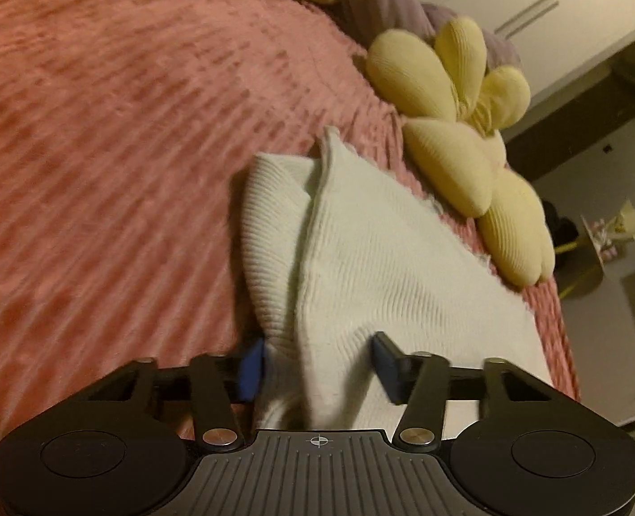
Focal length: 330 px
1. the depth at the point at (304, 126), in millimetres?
I'd estimate 267 mm.
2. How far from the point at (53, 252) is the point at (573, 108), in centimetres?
Looks like 423.4 cm.
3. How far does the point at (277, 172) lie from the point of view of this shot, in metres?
0.190 m.
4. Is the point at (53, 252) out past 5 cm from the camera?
Yes.
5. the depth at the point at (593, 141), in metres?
Its depth is about 2.252 m.
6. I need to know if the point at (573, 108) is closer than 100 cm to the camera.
No.
